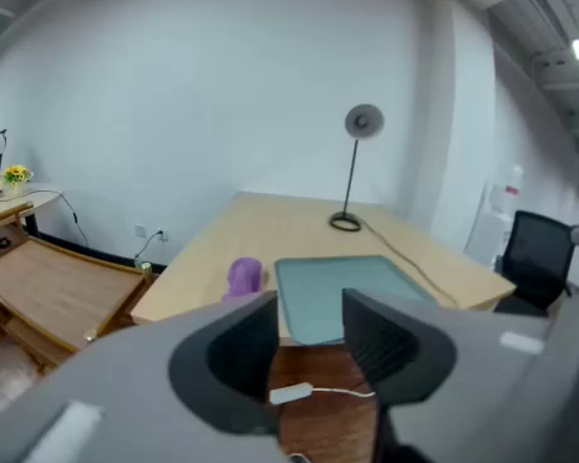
1. How far away does pixel [252, 96] sit from the point where this was shot?
~87.0 centimeters
2. Given 40 centimeters, is pixel [284, 341] nearer the camera than that?
Yes
3. Give an estimate of the distance between pixel [252, 96] and pixel [300, 35].
~47.6 centimeters
4. Can you tell how far pixel [326, 62] is from the camera?
~80.2 centimeters
5. From this vantage point, how far off is pixel [255, 168]?
~105.5 centimeters
6. Next: pixel [300, 35] or pixel [176, 215], which is closer to the camera?
Pixel [300, 35]
7. Please report the distance between the lens and pixel [367, 158].
~107.7 centimeters
